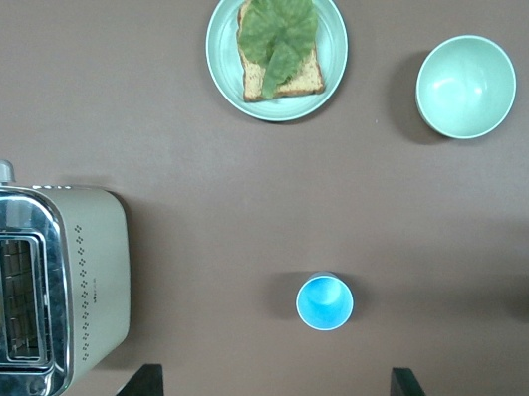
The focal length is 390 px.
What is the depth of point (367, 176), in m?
0.587
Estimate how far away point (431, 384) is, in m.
0.633
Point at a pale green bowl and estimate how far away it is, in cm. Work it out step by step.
Location: (465, 85)
Edges: (419, 71), (512, 102)
Span in pixels = √((512 − 419)² + (102 − 71)²) = 98 px
True span ≈ 13.5 cm
Depth = focal length × true span / span in pixels = 390 × 13.5 / 98 = 53.7 cm
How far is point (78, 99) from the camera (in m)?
0.571
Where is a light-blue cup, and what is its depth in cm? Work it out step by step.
Location: (324, 298)
Edges: (306, 324), (343, 282)
Span in pixels = √((343 − 306)² + (324 − 282)²) = 56 px
True span ≈ 8.6 cm
Depth = focal length × true span / span in pixels = 390 × 8.6 / 56 = 59.9 cm
